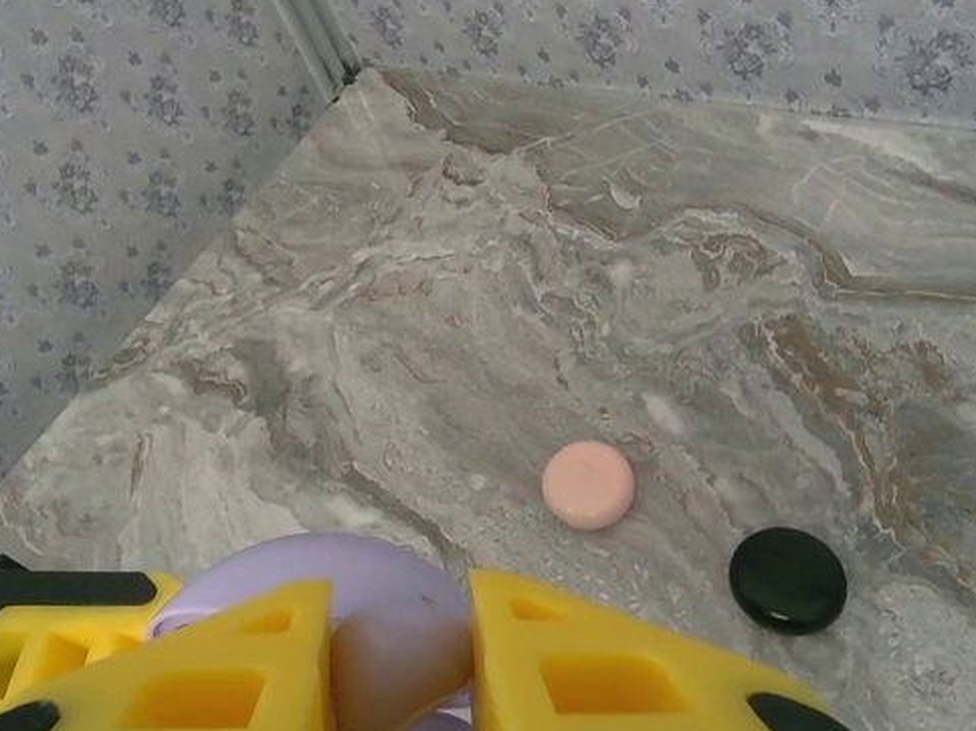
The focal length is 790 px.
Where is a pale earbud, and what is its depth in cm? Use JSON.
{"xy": [395, 657], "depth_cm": 8.8}
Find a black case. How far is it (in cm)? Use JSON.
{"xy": [789, 576], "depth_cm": 35.9}
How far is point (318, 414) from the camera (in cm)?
54.8
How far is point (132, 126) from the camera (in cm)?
70.5
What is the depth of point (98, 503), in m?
0.57
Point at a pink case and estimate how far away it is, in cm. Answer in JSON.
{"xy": [584, 487], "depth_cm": 42.3}
